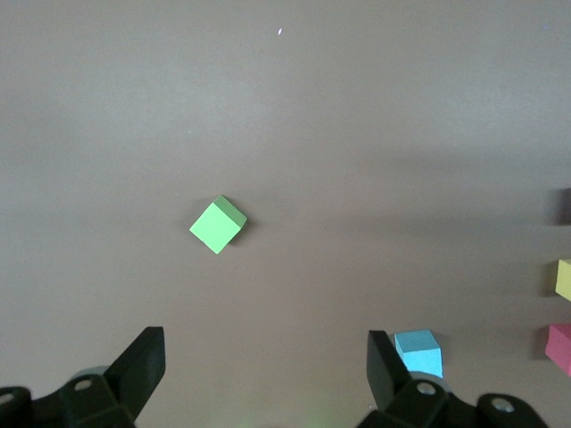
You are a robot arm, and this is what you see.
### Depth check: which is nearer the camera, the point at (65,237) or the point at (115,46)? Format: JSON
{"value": "point at (115,46)"}

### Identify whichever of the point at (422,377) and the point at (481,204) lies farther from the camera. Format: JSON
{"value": "point at (481,204)"}

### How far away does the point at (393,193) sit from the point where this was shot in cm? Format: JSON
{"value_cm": 56.5}

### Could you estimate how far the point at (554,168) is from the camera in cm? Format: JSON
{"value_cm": 54.0}

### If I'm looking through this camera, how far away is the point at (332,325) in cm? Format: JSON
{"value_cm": 63.2}

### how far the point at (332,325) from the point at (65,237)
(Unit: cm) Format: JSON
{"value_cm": 51.1}

